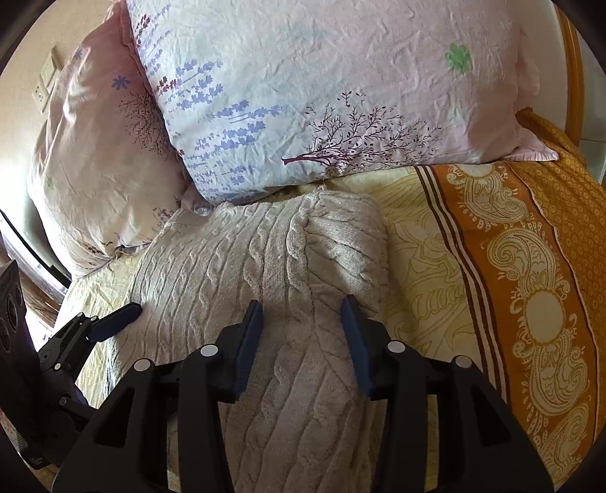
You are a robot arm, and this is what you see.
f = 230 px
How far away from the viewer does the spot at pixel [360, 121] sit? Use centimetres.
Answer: Around 15.1 cm.
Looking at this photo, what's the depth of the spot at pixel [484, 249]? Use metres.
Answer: The camera is 0.125 m from the spot at pixel [484, 249].
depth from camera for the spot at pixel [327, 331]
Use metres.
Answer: Roughly 0.103 m from the viewpoint.
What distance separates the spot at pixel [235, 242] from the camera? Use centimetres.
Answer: That's 15.9 cm.
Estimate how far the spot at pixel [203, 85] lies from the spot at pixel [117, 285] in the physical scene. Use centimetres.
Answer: My estimate is 32.1 cm.
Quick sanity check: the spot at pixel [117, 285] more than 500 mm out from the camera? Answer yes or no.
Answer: no
